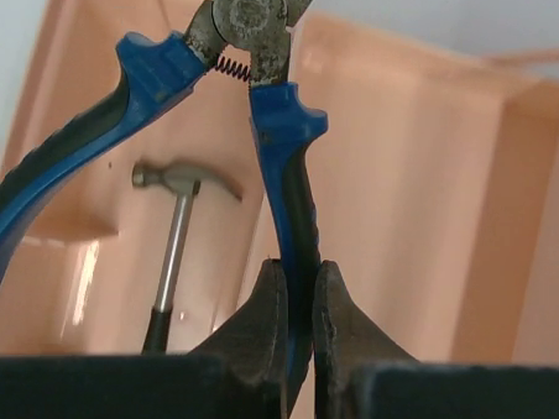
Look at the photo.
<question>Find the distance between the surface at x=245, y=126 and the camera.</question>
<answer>That's 38.0 centimeters.</answer>
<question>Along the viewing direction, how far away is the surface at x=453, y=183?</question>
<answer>I'd estimate 39.4 centimeters.</answer>
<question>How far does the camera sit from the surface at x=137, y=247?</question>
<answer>Around 37.6 centimeters.</answer>
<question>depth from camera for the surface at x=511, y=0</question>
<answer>It's roughly 40.1 centimeters from the lens.</answer>
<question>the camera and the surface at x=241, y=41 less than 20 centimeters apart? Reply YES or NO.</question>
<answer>YES</answer>
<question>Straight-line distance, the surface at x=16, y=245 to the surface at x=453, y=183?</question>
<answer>Looks like 33.6 centimeters.</answer>
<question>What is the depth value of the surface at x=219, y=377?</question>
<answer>Around 3.7 centimeters.</answer>
